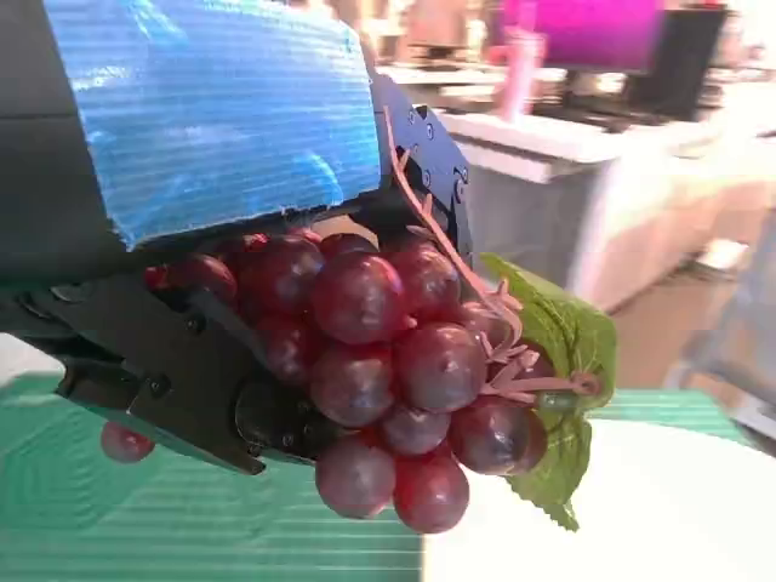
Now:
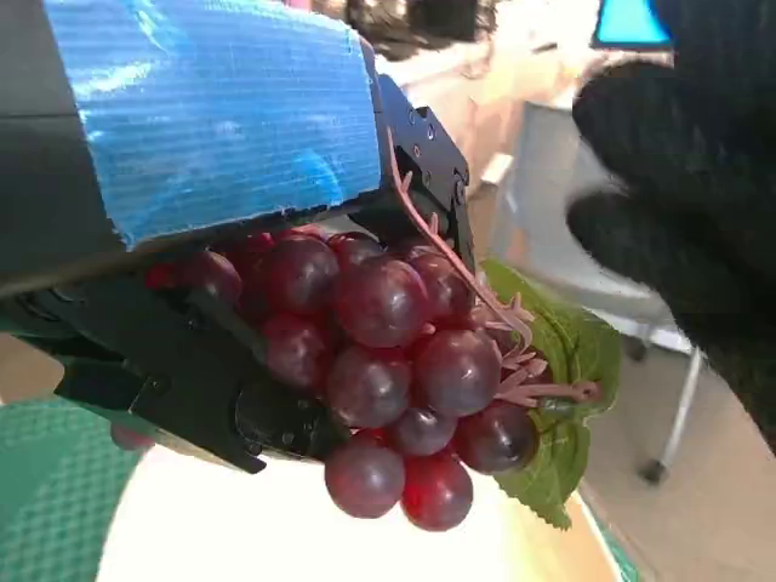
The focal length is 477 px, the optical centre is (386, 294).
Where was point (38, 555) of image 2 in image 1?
[309, 521]
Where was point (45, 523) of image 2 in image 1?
[311, 493]
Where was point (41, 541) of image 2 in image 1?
[310, 508]
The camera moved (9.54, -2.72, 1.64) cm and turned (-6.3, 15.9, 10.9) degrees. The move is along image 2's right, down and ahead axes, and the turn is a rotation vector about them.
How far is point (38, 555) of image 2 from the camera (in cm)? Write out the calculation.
In image 1: (309, 521)
Lens distortion: small
With the camera's turn undone = (309, 521) rotated by (6.3, -15.9, -10.9) degrees = (214, 497)
Parallax in x = 214 - 38 = 176 px
Pixels from centre = 214 - 386 = -172 px
Depth = (focal length · move right - pixels from centre · move ahead) / parallax = (477 · 9.54 - (-172) · 1.64) / 176 = (4550.58 - (-282.08)) / 176 = 4832.66 / 176 = 27.5 cm
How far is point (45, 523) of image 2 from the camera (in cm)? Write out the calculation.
In image 1: (311, 493)
Lens distortion: small
With the camera's turn undone = (311, 493) rotated by (6.3, -15.9, -10.9) degrees = (210, 470)
Parallax in x = 210 - 45 = 165 px
Pixels from centre = 210 - 386 = -176 px
Depth = (focal length · move right - pixels from centre · move ahead) / parallax = (477 · 9.54 - (-176) · 1.64) / 165 = (4550.58 - (-288.64)) / 165 = 4839.22 / 165 = 29.3 cm
